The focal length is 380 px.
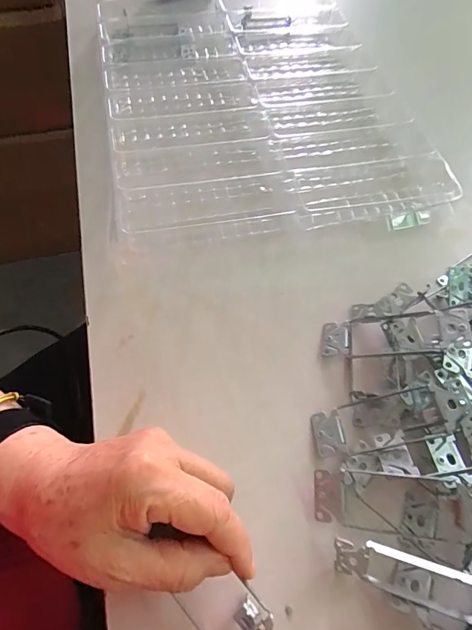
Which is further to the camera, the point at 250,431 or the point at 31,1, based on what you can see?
the point at 31,1

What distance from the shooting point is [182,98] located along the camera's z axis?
452 millimetres

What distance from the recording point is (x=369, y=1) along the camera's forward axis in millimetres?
752

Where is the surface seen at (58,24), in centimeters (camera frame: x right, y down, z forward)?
(-30.8, -50.5, 64.6)

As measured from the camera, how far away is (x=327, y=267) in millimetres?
357

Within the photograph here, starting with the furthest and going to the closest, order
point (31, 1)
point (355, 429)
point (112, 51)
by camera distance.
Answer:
point (31, 1) > point (112, 51) > point (355, 429)

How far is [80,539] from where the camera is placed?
0.195m

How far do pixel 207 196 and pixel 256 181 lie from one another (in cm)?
5.6

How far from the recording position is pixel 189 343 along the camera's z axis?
32.2 cm

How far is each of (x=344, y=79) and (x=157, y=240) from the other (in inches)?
13.31

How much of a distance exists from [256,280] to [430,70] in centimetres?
92.9

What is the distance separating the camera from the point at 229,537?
0.209m

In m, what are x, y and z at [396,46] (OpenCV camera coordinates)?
(0.371, -0.622, 0.864)

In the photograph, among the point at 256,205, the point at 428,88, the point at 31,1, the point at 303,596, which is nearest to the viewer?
the point at 303,596

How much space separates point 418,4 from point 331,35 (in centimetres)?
42.8

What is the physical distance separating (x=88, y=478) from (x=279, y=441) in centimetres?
13.8

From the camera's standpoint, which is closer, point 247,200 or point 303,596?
point 303,596

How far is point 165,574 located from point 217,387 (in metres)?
0.132

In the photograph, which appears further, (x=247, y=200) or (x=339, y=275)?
(x=247, y=200)

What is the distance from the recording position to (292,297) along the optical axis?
13.45 inches

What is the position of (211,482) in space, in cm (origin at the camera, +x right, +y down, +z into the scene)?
(-1.4, 9.8, 22.3)

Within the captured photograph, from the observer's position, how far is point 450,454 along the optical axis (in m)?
0.251

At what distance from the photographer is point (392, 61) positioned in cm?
90.4
